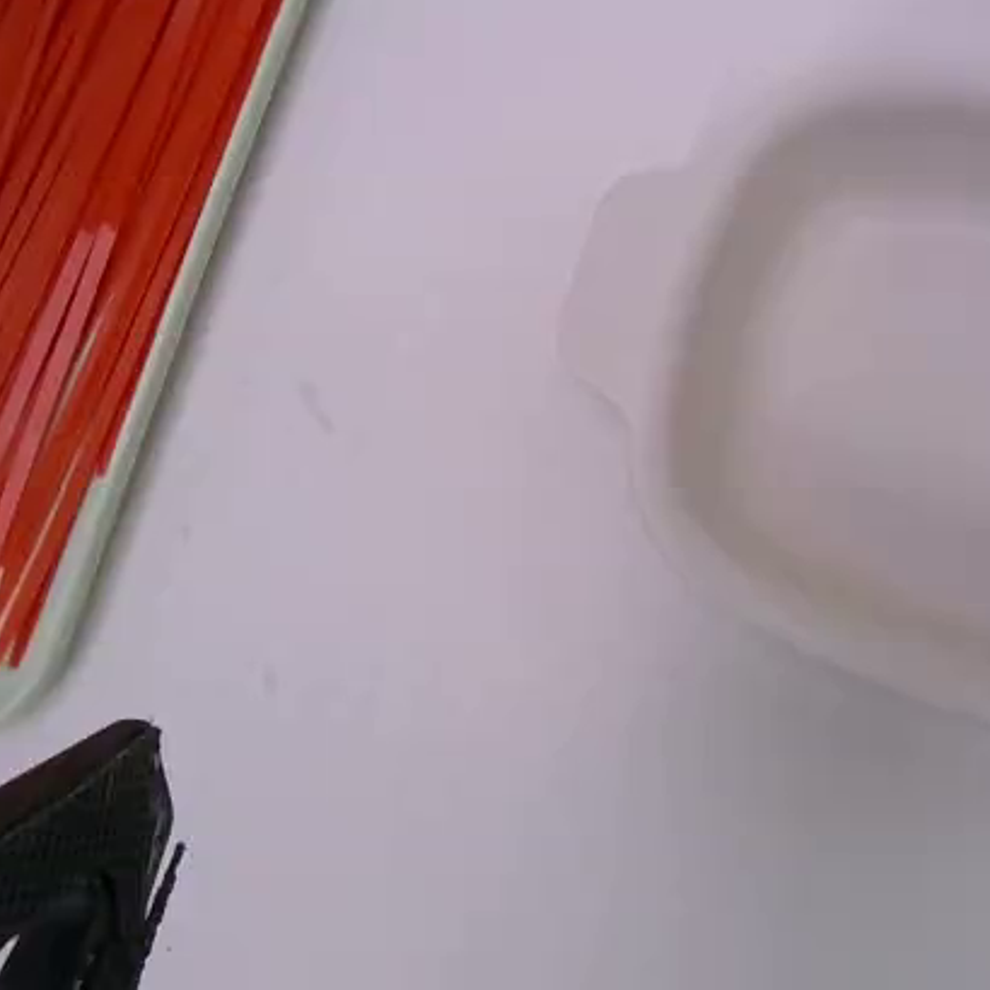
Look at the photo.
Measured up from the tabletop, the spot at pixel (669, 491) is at 0.043 m.
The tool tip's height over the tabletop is 0.159 m.
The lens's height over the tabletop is 0.257 m.
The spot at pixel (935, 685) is 0.040 m above the tabletop.
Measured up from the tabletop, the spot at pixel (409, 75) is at 0.000 m.
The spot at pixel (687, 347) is 0.036 m above the tabletop.
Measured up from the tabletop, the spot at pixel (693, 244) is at 0.041 m.
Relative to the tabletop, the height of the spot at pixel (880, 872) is 0.000 m.
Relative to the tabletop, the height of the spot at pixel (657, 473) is 0.043 m.
